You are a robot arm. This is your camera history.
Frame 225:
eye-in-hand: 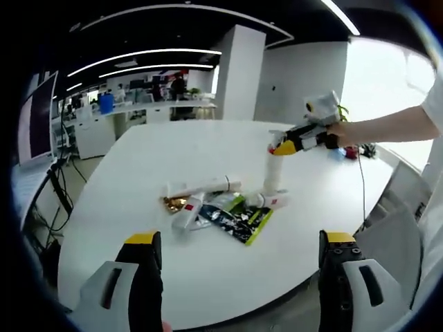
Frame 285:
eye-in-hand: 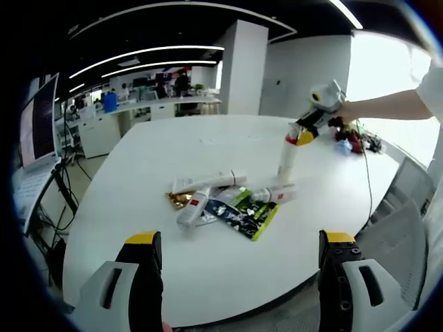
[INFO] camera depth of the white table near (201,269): 185 millimetres
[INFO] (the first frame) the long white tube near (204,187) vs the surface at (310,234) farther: the long white tube near (204,187)
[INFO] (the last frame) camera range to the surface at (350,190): 389 millimetres
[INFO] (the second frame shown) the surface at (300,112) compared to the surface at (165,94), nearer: the surface at (300,112)
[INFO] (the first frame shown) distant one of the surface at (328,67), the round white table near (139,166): the surface at (328,67)
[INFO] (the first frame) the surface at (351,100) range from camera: 1504 millimetres
